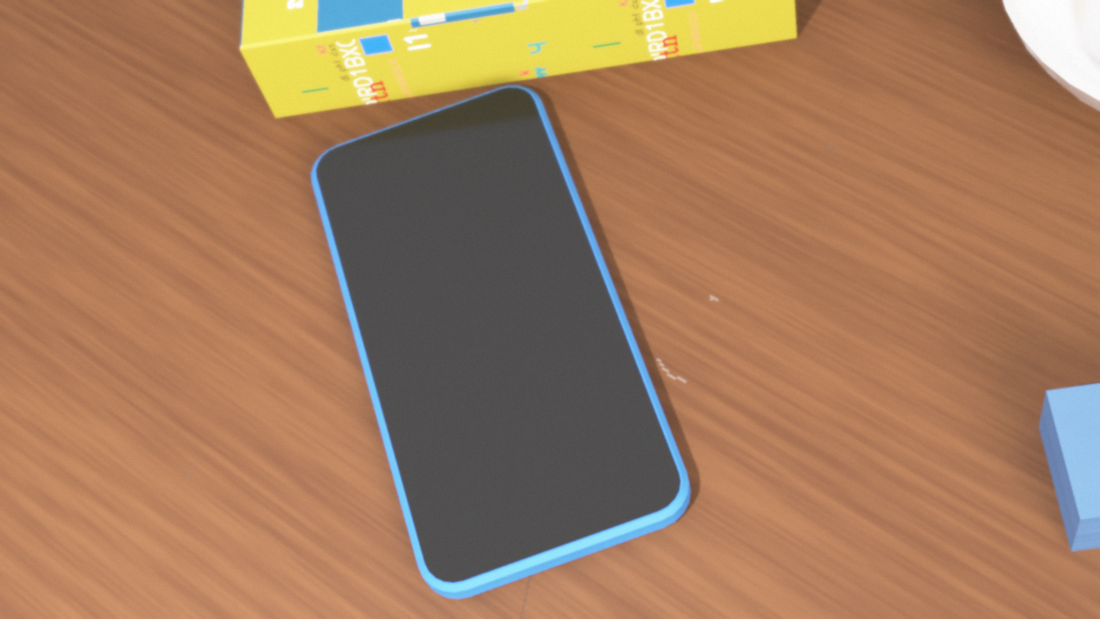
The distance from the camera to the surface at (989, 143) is 18.3 inches.
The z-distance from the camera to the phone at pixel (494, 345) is 17.7 inches.
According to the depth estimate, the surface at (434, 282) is 18.3 inches from the camera.
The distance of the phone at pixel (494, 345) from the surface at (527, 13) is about 4.1 inches.
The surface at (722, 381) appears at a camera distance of 17.4 inches.
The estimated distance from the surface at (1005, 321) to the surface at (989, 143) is 2.4 inches.
